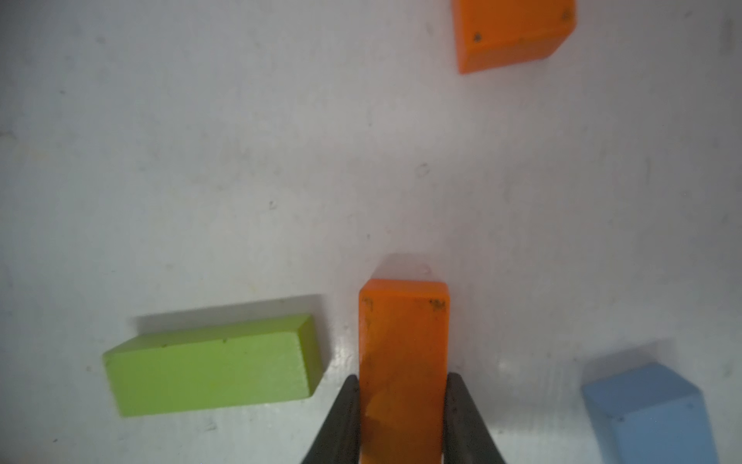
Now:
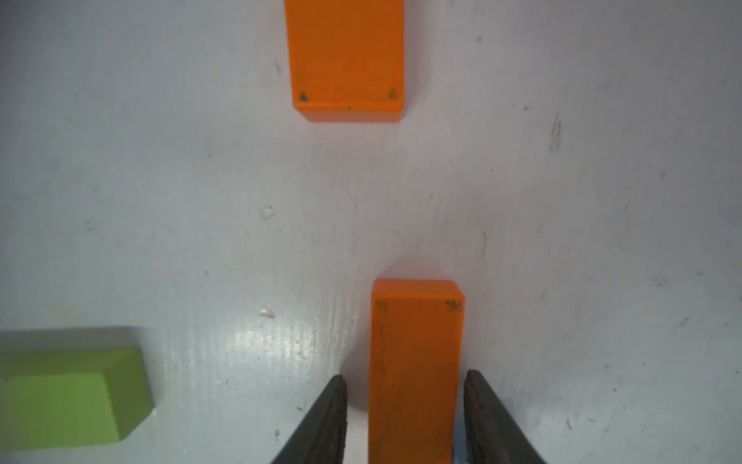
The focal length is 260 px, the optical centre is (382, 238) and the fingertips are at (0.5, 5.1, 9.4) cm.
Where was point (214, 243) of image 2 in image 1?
[374, 207]
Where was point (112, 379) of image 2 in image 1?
[302, 338]
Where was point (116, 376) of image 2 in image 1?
[303, 336]
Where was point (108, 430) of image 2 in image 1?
[301, 385]
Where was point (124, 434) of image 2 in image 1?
[312, 390]
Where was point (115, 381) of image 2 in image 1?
[303, 340]
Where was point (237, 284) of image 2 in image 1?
[396, 244]
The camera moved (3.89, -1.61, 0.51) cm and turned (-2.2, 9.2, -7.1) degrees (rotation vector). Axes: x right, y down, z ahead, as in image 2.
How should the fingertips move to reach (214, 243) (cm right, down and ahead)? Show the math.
Match in image 1: (374, 207)
Lens distortion: small
With the camera's turn undone = (374, 207) rotated by (2.2, -9.2, 7.1) degrees = (336, 193)
Parallax in x = 336 - 214 = 122 px
Pixels from centre = 336 - 382 = -46 px
Depth = (focal length * move right - pixels from centre * move ahead) / parallax = (260 * 3.89 - (-46) * 0.51) / 122 = (1011.4 - (-23.46)) / 122 = 1034.86 / 122 = 8.5 cm
Right of the camera = (x - centre x) * depth / focal length = (214 - 382) * 8.5 / 260 = -5.5 cm
Down from the camera = (y - centre y) * depth / focal length = (243 - 238) * 8.5 / 260 = 0.2 cm
From the fingertips = (right, down, depth) - fingertips = (-5.5, 0.2, 8.5) - (0.5, 5.1, 9.4) = (-6.0, -4.9, -0.9) cm
Would closing now pinch that exact spot? no
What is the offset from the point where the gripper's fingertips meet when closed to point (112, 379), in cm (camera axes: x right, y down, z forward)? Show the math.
Match in image 1: (302, 338)
Lens distortion: small
With the camera's turn undone = (302, 338) rotated by (2.2, -9.2, 7.1) degrees = (243, 319)
Parallax in x = 243 - 112 = 131 px
Pixels from centre = 243 - 382 = -139 px
Depth = (focal length * move right - pixels from centre * move ahead) / parallax = (260 * 3.89 - (-139) * 0.51) / 131 = (1011.4 - (-70.89)) / 131 = 1082.29 / 131 = 8.3 cm
Right of the camera: about -8.7 cm
Down from the camera: about 4.2 cm
From the fingertips = (right, down, depth) - fingertips = (-8.7, 4.2, 8.3) - (0.5, 5.1, 9.4) = (-9.2, -0.9, -1.1) cm
Would closing now pinch that exact spot? no
